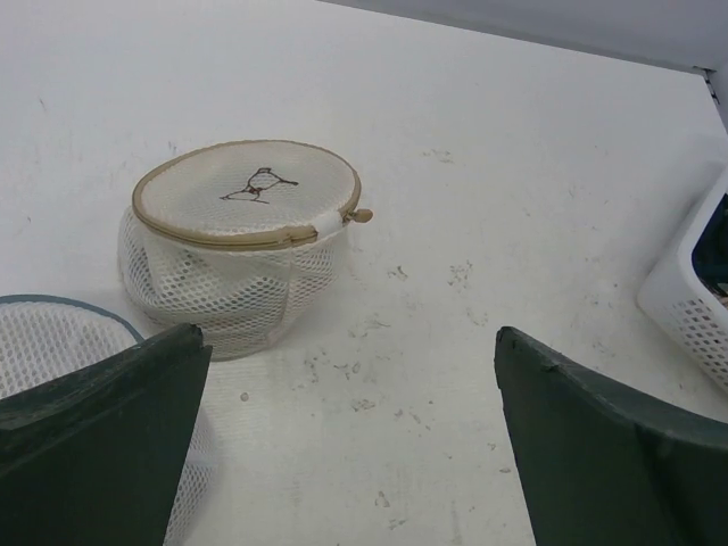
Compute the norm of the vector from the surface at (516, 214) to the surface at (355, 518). 36.4cm
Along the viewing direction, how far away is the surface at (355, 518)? 39.4cm
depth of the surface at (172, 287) 32.3cm
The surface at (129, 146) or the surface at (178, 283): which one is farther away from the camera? the surface at (129, 146)
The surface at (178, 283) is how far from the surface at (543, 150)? 48.1cm
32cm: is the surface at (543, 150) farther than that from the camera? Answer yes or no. yes
